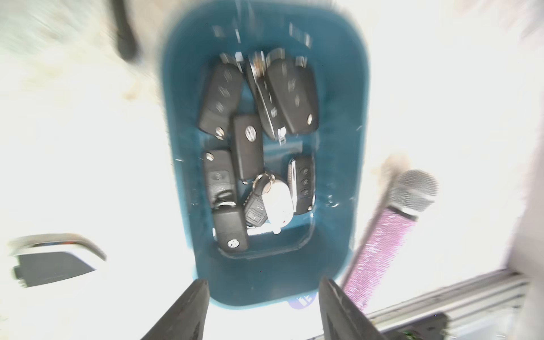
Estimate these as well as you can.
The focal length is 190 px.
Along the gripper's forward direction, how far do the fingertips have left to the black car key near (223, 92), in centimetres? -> Depth-wise, along the approach, the black car key near (223, 92) lies in front of the fingers by 13.1 cm.
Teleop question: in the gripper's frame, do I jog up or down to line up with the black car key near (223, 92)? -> In the gripper's frame, pointing straight at the black car key near (223, 92) requires the gripper to move up.
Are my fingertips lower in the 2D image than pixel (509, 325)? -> No.
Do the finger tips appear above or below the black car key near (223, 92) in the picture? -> In the picture, the finger tips are below the black car key near (223, 92).
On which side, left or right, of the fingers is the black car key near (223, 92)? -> The black car key near (223, 92) lies to the gripper's left.
